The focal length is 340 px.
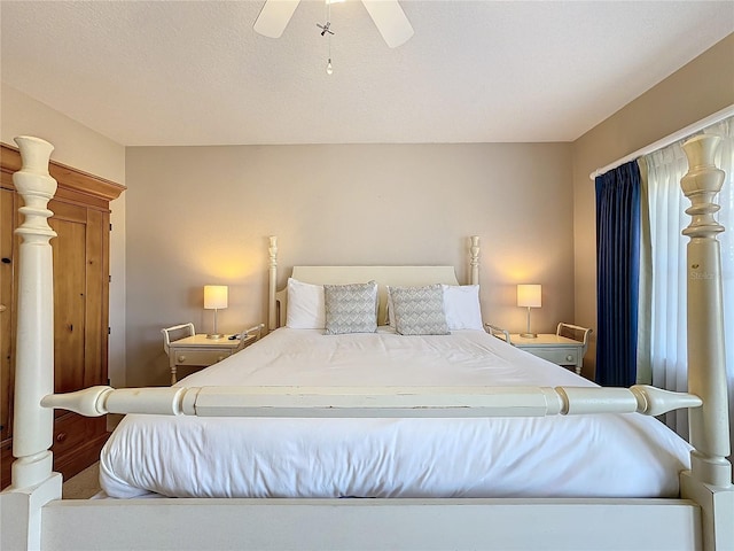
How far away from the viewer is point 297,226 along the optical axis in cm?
311

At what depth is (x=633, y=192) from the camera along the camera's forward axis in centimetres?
220

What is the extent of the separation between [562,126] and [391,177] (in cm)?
142

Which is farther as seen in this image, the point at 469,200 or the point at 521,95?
the point at 469,200

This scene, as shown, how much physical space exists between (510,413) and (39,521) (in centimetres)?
116

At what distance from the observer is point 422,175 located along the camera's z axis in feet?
10.1

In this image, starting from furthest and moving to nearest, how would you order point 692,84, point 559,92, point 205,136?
point 205,136 > point 559,92 > point 692,84

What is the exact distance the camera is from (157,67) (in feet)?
6.37

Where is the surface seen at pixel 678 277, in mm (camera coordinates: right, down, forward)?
(1756, 10, 1927)

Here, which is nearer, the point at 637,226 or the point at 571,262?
the point at 637,226

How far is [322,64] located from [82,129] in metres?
2.14

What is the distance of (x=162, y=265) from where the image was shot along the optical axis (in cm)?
314

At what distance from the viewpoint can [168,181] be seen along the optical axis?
3135 mm

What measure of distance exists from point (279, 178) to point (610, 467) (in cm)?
298

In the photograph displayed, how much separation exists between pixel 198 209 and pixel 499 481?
10.3ft

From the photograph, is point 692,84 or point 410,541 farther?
point 692,84

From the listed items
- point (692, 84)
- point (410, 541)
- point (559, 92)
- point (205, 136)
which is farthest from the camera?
point (205, 136)

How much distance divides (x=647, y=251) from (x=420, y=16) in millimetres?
1910

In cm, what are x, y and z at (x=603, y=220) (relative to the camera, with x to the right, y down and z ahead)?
(174, -40, 251)

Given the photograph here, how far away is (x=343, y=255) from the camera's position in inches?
122

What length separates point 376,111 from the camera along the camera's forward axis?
247 centimetres

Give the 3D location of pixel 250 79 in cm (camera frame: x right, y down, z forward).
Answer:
(-70, -118, 206)

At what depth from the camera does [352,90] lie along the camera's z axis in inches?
85.7
